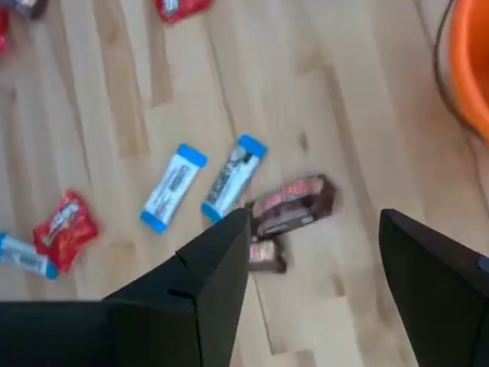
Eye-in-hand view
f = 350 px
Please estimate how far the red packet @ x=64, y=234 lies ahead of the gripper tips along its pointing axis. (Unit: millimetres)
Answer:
246
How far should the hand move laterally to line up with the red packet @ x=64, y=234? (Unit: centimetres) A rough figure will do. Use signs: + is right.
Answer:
-26
